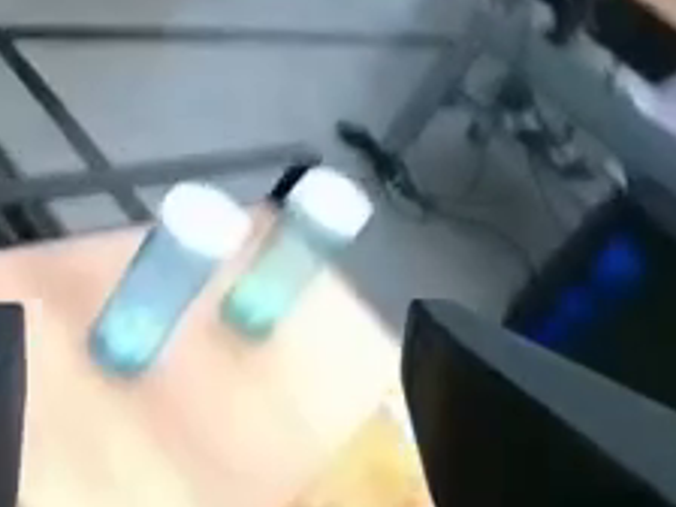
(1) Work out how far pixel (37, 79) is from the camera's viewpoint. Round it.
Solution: 2.3m.
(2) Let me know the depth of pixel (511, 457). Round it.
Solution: 0.1m.
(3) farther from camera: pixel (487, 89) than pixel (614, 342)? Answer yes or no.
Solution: Yes.
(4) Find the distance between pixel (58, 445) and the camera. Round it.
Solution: 0.3m.
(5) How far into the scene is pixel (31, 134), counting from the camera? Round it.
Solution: 2.1m.
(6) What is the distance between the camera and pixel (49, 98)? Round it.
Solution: 2.2m.
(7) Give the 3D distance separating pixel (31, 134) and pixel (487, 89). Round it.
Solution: 1.5m.
